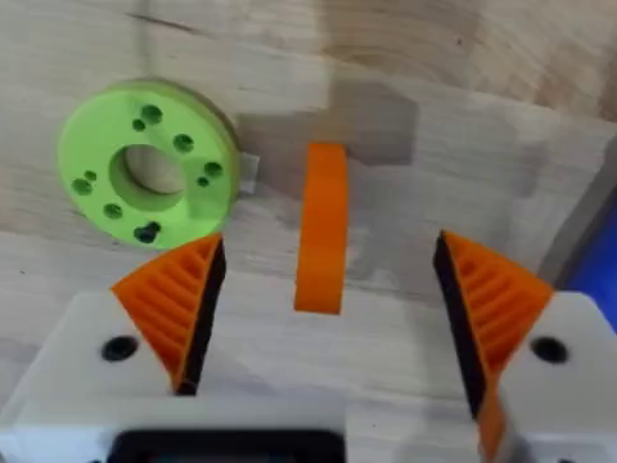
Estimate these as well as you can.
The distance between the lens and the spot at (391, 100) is 236 mm.
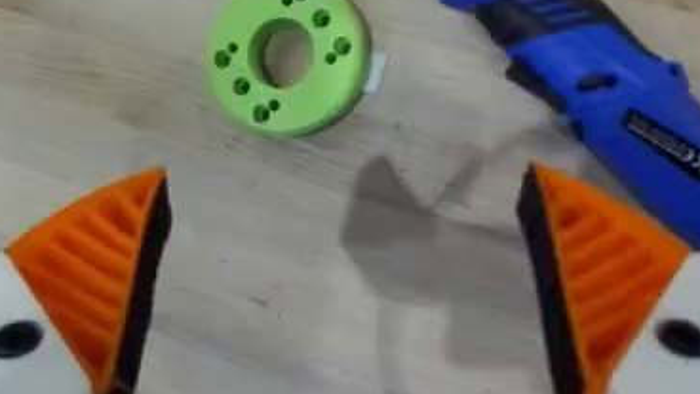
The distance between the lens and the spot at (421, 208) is 378 mm.
